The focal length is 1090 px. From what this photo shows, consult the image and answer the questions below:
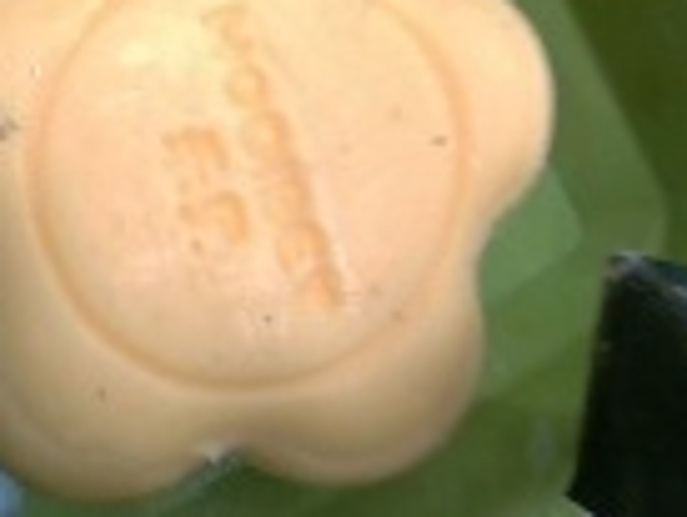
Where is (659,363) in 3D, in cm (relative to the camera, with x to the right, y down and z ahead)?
(2.3, 0.8, 8.8)

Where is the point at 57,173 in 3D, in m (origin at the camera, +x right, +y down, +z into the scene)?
(-0.018, -0.006, 0.068)

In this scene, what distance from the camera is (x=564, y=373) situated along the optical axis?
122mm

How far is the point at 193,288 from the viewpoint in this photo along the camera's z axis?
0.233 ft

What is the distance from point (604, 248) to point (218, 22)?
0.070 meters

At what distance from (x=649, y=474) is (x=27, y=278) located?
0.050m

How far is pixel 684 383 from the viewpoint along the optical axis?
0.280 feet

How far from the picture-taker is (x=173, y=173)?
0.233 ft

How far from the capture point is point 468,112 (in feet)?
0.257

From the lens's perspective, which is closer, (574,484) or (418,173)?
(418,173)

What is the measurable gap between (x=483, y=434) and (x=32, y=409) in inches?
2.46

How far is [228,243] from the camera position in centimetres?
7.2

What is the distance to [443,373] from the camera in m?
0.079

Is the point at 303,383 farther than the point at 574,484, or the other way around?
the point at 574,484

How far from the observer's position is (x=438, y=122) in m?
0.077

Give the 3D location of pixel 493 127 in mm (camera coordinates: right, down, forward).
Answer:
(10, -9, 79)

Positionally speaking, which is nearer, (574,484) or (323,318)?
(323,318)

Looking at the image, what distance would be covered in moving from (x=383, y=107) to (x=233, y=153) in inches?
0.43

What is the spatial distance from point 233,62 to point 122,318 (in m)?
0.018

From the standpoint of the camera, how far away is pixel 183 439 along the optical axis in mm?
72
